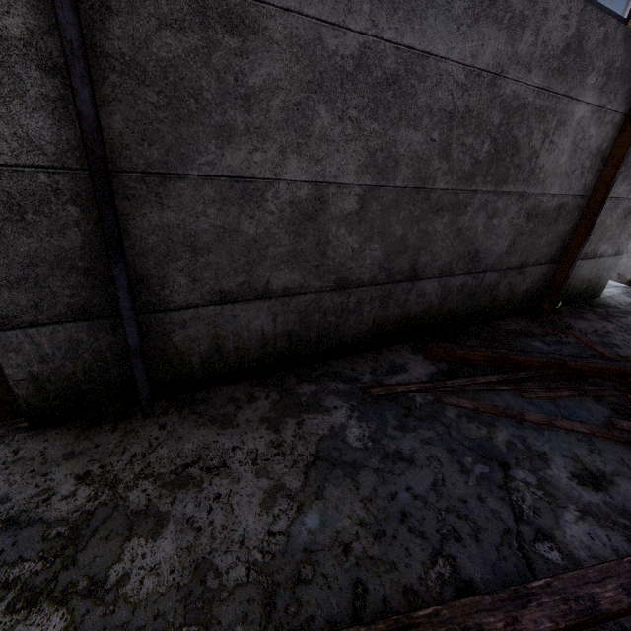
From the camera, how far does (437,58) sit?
346cm

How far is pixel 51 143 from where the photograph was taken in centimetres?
238

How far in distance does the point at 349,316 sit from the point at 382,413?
1412 mm

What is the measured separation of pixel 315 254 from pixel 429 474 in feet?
8.89

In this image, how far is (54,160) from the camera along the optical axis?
2.42 m

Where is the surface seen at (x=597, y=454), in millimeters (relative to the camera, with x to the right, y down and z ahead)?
(3265, 1601, 3646)

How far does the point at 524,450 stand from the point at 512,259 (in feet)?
11.9

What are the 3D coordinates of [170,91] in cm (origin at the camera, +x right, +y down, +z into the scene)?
(-118, -181, 255)

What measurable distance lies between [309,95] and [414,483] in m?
3.91

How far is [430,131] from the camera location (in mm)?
3830

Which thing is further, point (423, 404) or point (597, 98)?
point (597, 98)

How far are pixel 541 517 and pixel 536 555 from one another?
16.2 inches

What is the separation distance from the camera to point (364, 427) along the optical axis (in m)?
3.69

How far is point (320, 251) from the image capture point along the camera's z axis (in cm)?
388

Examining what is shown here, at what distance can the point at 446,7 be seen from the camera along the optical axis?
326 cm

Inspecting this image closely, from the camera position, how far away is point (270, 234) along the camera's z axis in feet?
11.4

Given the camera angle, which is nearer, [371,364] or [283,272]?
[283,272]

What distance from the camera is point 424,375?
4707mm

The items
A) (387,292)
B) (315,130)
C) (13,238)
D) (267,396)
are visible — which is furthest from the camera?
(387,292)

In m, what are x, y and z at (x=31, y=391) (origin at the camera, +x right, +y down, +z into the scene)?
(-2.78, 0.75, 3.08)

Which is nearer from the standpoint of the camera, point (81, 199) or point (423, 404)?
point (81, 199)

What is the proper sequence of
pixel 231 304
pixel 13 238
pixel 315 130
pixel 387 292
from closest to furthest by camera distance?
pixel 13 238 < pixel 315 130 < pixel 231 304 < pixel 387 292

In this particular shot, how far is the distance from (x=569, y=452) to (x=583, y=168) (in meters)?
4.96
